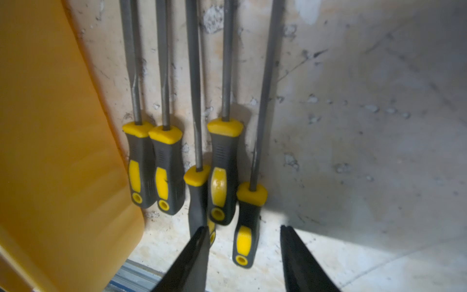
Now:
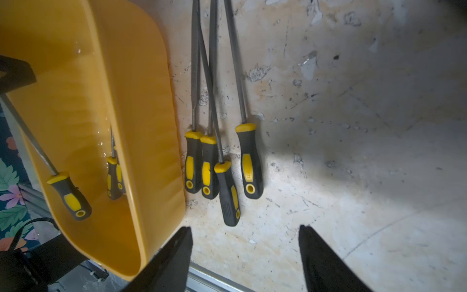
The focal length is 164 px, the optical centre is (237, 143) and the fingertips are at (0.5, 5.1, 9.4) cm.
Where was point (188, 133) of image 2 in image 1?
[126, 126]
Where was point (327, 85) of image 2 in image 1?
[344, 33]
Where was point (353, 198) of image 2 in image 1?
[371, 215]
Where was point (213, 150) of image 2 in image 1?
[171, 152]
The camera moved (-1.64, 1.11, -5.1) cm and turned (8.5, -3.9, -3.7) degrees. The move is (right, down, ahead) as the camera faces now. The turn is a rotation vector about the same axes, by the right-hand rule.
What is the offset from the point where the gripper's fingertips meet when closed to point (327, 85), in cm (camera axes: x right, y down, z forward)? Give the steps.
Same point in image 1: (344, 33)
Lens distortion: small
Corrected for the turn = (344, 33) rotated by (-8.5, 3.9, 3.7) degrees = (357, 68)
Disparity in x = 357 − 327 = 30 px
Pixels from centre = 357 − 237 = 120 px
Depth = (focal length × move right − pixels from centre × move ahead) ÷ disparity = (164 × (-1.64) − 120 × (-5.1)) ÷ 30 = (-268.96 − (-612)) ÷ 30 = 343.04 ÷ 30 = 11.4 cm
Right of the camera ≈ 6.2 cm
Down from the camera ≈ -3.8 cm
Offset = (right, down, depth) − fingertips = (6.2, -3.8, 11.4) − (0.5, 5.1, 9.4) = (5.7, -8.9, 2.0) cm
Would closing now pinch that exact spot? no
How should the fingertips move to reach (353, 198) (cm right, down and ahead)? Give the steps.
Same point in image 1: (371, 215)
Lens distortion: small
Corrected for the turn = (371, 215) rotated by (-8.5, 3.9, 3.7) degrees = (398, 263)
Disparity in y = 263 − 198 = 65 px
Pixels from centre = 263 − 143 = 120 px
Depth = (focal length × move down − pixels from centre × move ahead) ÷ disparity = (164 × 1.11 − 120 × (-5.1)) ÷ 65 = (182.04 − (-612)) ÷ 65 = 794.04 ÷ 65 = 12.2 cm
Right of the camera ≈ 8.6 cm
Down from the camera ≈ 3.8 cm
Offset = (right, down, depth) − fingertips = (8.6, 3.8, 12.2) − (0.5, 5.1, 9.4) = (8.1, -1.3, 2.8) cm
Would closing now pinch that exact spot? no
